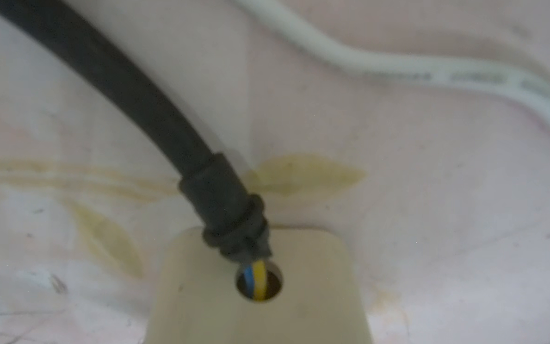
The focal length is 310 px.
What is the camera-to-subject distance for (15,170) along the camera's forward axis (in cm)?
5.7

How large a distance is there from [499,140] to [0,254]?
0.114 meters

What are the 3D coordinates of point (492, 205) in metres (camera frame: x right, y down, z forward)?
(0.049, 0.007, 0.074)

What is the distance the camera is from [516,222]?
7.8 centimetres

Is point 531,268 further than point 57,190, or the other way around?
point 531,268

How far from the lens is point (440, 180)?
0.069m

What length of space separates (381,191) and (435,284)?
40 millimetres

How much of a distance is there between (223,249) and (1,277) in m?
0.064

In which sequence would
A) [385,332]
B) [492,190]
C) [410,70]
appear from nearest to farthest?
[410,70] < [492,190] < [385,332]

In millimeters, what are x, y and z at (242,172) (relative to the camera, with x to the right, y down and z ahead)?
(-7, 0, 62)

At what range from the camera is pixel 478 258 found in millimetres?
85

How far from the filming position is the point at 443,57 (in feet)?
0.173

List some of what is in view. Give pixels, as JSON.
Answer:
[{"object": "black cord", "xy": [86, 47]}]

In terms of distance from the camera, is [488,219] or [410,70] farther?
[488,219]

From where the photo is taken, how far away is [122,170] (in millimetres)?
60

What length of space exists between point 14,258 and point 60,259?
0.012 meters

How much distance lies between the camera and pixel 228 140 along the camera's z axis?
0.188 ft

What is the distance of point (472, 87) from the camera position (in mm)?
55
